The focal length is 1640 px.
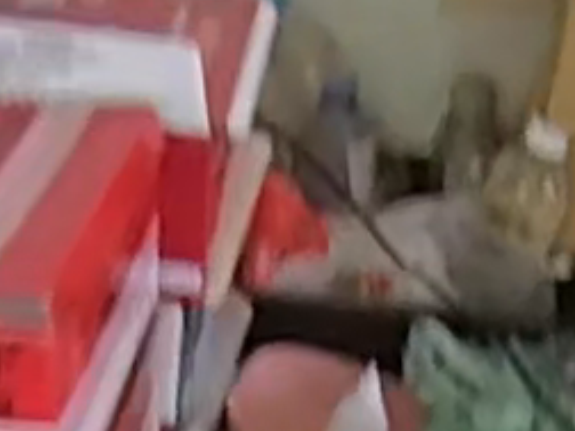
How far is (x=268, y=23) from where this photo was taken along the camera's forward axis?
3.757ft

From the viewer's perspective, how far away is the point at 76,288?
30.87 inches

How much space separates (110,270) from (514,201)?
538 mm

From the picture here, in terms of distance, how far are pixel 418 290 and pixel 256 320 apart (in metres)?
0.129

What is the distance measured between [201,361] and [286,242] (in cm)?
18.2

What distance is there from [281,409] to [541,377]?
0.633 ft

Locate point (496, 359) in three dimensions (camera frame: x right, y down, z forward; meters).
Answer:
(0.154, 0.106, 1.202)

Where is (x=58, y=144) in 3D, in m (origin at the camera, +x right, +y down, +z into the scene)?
(-0.126, -0.039, 0.902)

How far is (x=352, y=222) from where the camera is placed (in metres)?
1.297

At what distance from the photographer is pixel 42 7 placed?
1138 millimetres

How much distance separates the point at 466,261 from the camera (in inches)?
50.43

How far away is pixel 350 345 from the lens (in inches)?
50.10

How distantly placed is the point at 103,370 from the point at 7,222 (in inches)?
3.87

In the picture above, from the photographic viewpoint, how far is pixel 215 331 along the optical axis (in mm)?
1156

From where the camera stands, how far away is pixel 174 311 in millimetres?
1012

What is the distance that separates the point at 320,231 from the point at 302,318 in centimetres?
7.0

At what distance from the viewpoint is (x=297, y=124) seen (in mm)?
1420

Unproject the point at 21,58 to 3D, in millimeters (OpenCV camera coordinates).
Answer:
(-156, -92, 961)
